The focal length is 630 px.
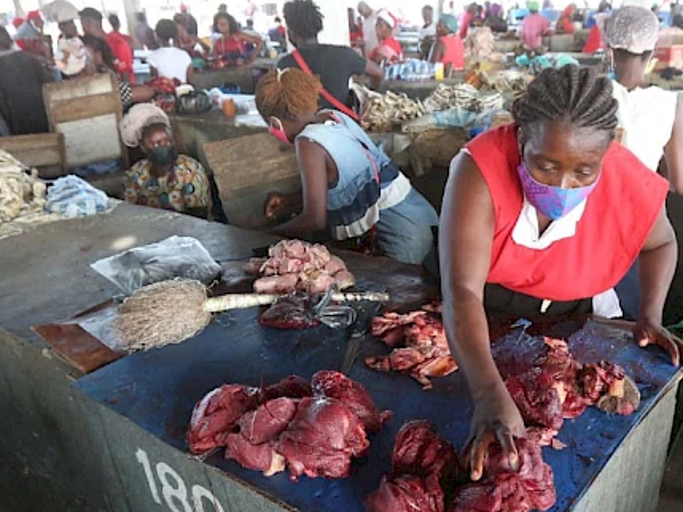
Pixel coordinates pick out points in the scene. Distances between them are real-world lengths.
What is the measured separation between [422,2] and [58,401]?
35194 millimetres

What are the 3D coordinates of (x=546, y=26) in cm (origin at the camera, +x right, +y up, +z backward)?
(440, 486, -1373)

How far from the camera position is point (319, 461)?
149 centimetres

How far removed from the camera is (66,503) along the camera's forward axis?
261 cm

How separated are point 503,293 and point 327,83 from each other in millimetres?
3441

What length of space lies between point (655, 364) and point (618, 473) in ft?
1.18

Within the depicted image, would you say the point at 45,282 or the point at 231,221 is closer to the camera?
the point at 45,282

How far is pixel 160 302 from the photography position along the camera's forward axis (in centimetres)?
224

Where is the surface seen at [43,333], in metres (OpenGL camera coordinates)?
(-1.06, -0.28, -2.28)

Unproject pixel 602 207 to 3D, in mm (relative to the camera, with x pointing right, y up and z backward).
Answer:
(839, 152, -1998)

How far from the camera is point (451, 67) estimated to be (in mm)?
9037

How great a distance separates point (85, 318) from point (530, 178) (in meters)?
1.68

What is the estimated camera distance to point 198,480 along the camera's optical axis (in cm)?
172

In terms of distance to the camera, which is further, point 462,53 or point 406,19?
point 406,19

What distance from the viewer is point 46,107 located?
220 inches

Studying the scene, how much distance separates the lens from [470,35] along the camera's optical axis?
10.2 m

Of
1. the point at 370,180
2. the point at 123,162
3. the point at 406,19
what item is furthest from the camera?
the point at 406,19

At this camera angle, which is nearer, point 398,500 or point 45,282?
point 398,500

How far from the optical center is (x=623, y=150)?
2.03m

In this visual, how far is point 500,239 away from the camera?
2.02 m

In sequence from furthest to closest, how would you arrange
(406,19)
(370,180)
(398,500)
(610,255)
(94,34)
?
(406,19) → (94,34) → (370,180) → (610,255) → (398,500)

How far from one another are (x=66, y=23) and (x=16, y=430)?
7135mm

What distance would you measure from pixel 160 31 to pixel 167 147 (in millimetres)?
5158
